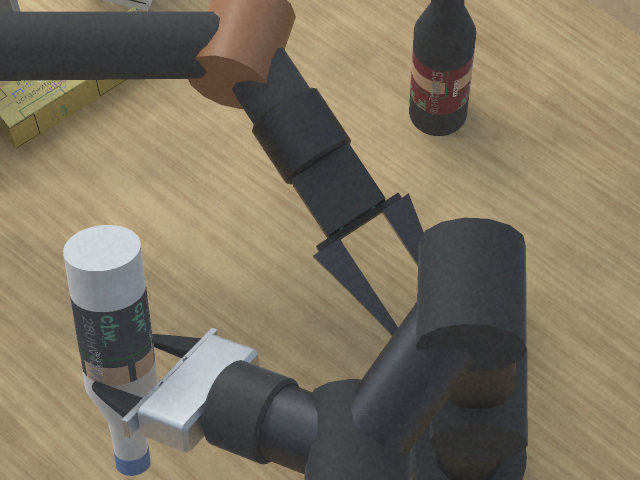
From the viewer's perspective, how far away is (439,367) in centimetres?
118.8

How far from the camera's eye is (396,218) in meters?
1.453

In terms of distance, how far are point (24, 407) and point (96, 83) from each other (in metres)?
0.353

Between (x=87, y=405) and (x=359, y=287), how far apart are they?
11.47 inches

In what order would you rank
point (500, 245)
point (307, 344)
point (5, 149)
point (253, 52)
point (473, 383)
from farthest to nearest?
1. point (5, 149)
2. point (307, 344)
3. point (253, 52)
4. point (473, 383)
5. point (500, 245)

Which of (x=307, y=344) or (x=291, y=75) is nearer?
(x=291, y=75)

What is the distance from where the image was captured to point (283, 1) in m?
1.478

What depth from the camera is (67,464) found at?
4.952 ft

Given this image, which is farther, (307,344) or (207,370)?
(307,344)

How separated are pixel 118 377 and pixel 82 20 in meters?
0.322

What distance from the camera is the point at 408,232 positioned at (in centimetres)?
145.2

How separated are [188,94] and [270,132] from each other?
28.1 centimetres

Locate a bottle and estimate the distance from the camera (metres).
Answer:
(113,327), 1.280 metres

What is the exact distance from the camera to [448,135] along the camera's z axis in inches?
66.06

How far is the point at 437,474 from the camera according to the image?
4.798 feet

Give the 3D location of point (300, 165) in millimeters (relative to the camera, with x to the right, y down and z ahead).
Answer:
(-17, -65, 1439)

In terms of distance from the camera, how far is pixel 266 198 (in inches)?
64.74

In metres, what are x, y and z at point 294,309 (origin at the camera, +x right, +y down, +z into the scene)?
(-0.025, 0.067, 1.584)
